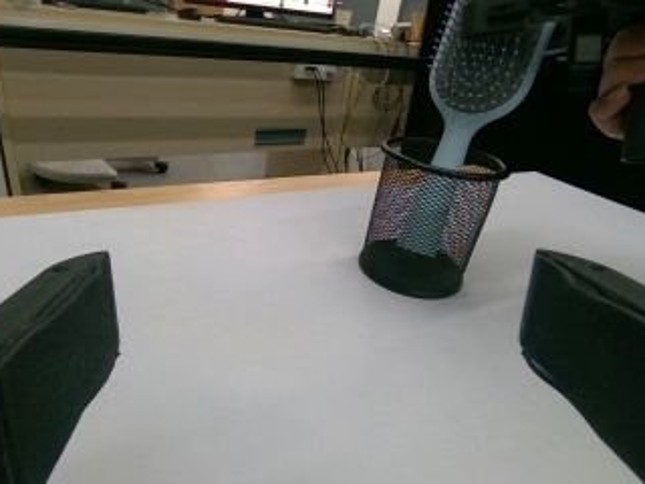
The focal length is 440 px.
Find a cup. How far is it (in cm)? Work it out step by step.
Location: (432, 198)
Edge pixels: (373, 206), (479, 232)
Span in the image = sqrt((479 - 373)^2 + (232 - 206)^2) = 109 px
True span: about 7.5 cm
Depth = focal length * true span / span in the image = 440 * 7.5 / 109 = 30.3 cm
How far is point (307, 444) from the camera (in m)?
0.201
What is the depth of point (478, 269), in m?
0.372
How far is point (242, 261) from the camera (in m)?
0.342
